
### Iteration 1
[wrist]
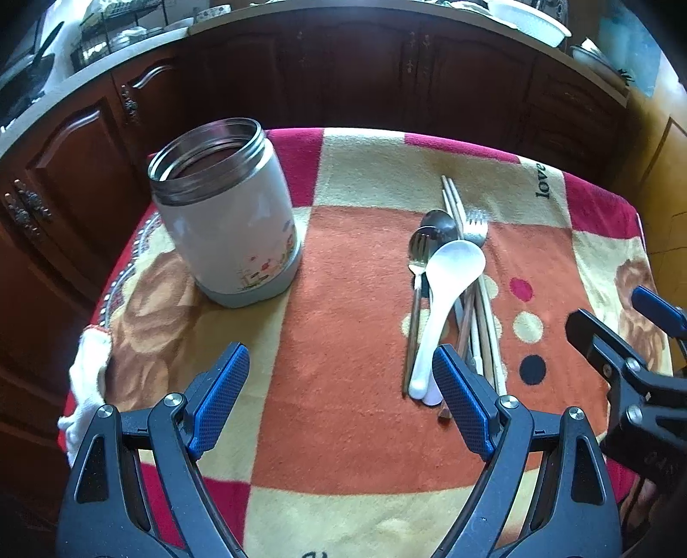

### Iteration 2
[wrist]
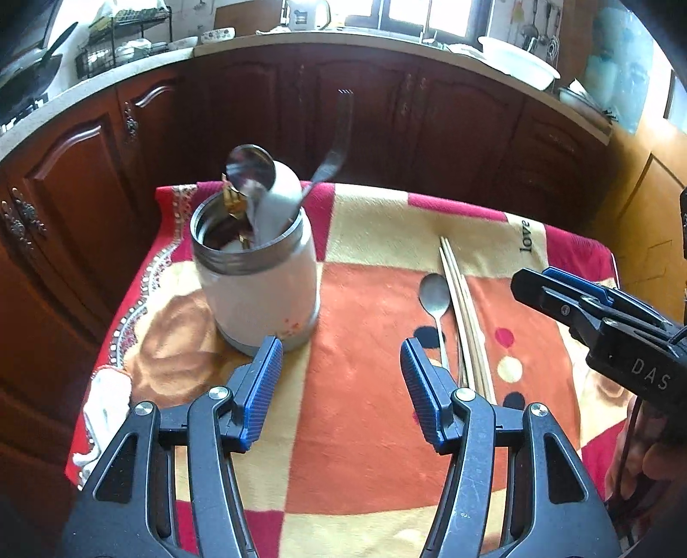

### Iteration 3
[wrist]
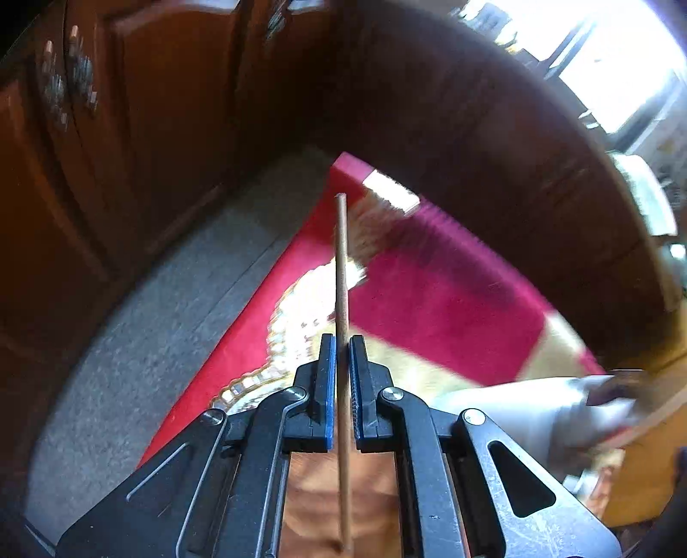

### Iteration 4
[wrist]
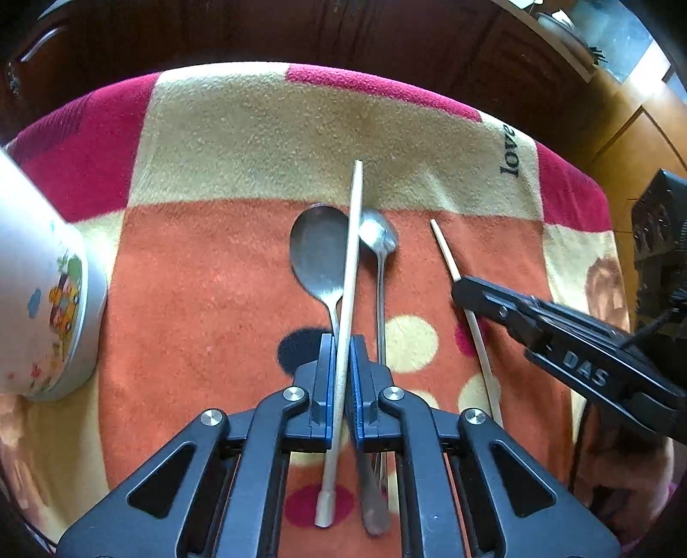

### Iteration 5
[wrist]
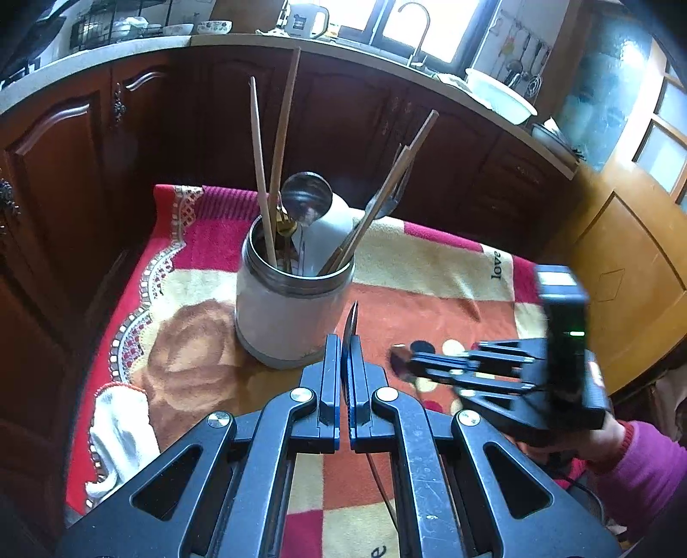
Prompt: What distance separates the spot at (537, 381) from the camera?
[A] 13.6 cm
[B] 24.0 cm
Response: A

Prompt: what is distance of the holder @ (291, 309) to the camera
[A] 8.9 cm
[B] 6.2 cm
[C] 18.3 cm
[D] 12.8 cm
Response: C

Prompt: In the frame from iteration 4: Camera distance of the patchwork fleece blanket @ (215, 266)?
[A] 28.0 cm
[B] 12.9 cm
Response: B

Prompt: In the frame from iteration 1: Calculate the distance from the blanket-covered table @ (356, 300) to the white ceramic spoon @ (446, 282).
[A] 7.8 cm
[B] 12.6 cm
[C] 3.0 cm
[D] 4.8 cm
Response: A

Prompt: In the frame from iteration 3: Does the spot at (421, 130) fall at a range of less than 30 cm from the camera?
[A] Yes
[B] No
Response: B

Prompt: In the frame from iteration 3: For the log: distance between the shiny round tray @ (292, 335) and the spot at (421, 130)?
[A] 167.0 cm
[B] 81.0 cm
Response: B

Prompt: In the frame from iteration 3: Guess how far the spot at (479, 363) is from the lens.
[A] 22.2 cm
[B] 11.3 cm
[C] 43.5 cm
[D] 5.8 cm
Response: A

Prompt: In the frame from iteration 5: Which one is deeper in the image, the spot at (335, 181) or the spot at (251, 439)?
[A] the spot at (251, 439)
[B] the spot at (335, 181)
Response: B

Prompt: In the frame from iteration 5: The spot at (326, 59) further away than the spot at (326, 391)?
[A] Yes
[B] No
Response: A

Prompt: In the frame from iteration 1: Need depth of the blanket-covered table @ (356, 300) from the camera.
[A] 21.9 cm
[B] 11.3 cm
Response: A

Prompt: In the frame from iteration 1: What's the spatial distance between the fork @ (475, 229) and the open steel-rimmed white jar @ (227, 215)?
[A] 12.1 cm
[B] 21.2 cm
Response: B

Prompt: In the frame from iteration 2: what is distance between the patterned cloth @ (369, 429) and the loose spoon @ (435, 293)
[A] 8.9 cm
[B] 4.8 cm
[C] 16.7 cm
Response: C

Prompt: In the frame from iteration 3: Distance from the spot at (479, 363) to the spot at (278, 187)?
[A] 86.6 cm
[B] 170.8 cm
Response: A

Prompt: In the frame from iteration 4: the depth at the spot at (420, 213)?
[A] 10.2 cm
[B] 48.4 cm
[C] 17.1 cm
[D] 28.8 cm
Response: C

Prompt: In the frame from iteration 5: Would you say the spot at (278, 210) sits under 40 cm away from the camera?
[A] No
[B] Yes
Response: B

